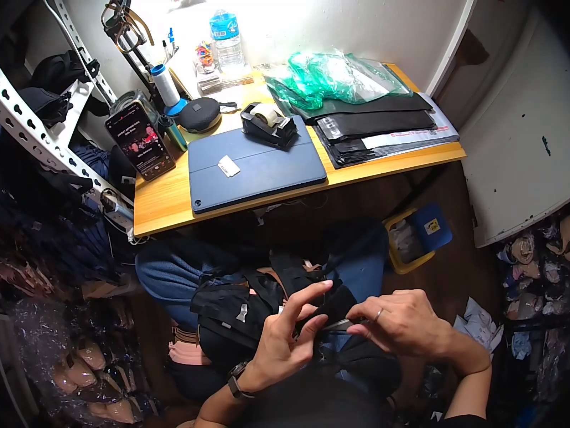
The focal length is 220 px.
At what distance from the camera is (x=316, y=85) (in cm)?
42.5

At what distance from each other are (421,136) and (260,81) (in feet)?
1.385

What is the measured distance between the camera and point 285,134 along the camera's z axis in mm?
374

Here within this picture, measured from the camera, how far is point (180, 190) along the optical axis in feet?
1.227

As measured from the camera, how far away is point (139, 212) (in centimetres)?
35.8

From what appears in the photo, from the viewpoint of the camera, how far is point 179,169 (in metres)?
0.394

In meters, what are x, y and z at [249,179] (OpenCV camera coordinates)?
(-0.060, -0.059, 0.366)

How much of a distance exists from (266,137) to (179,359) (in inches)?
17.78

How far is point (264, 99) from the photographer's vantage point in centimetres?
46.9

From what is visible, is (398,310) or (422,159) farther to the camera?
(422,159)

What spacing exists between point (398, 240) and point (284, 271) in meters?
0.546

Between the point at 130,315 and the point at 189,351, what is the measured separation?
3.123ft

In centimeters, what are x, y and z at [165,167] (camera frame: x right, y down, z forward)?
(-23.7, -9.3, 38.5)

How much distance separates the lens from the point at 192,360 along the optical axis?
0.304 meters

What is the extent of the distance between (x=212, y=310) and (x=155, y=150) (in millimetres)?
302

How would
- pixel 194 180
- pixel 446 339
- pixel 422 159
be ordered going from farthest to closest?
pixel 422 159
pixel 194 180
pixel 446 339

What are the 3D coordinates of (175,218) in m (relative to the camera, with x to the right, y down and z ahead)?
(-0.194, 0.008, 0.355)

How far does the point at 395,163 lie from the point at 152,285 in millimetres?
568

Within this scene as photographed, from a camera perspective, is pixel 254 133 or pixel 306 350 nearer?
pixel 306 350

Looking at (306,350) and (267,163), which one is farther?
(267,163)

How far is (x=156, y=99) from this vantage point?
41.8cm

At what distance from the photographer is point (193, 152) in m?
0.398

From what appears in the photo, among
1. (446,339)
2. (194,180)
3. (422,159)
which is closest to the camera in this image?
(446,339)
